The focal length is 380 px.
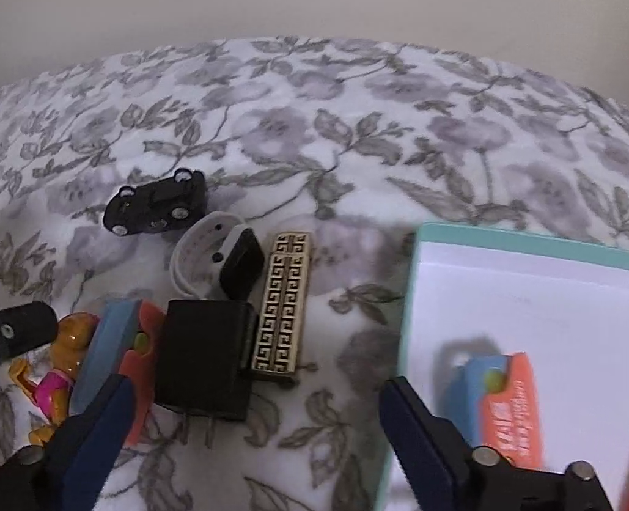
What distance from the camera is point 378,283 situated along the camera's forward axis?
7.73 inches

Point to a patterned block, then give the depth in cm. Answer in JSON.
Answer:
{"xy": [282, 309], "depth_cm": 17.6}

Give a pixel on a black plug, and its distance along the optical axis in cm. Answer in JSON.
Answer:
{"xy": [204, 368], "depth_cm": 14.8}

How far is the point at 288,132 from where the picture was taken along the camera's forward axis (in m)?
0.276

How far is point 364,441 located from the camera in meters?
0.151

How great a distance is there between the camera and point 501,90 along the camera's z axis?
302mm

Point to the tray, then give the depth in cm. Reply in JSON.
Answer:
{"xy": [547, 246], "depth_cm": 17.2}

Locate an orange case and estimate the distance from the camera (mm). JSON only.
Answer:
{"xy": [503, 408], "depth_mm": 131}

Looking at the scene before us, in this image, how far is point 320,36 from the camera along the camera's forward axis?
0.384m

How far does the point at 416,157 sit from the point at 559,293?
131 millimetres

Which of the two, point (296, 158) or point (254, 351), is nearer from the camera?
point (254, 351)

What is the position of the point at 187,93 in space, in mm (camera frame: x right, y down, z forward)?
(-121, -164, 336)

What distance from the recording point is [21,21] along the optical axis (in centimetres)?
43.1

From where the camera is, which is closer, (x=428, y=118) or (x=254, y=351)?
(x=254, y=351)

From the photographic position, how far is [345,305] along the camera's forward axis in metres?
0.190

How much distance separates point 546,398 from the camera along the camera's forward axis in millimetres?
149

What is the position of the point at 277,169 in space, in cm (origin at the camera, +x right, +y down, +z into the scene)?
(-2.3, -5.8, 24.5)

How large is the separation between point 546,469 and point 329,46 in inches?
16.14

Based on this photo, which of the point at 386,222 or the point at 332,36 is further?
the point at 332,36

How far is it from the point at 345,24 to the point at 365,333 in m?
0.358

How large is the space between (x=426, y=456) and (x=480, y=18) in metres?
0.420
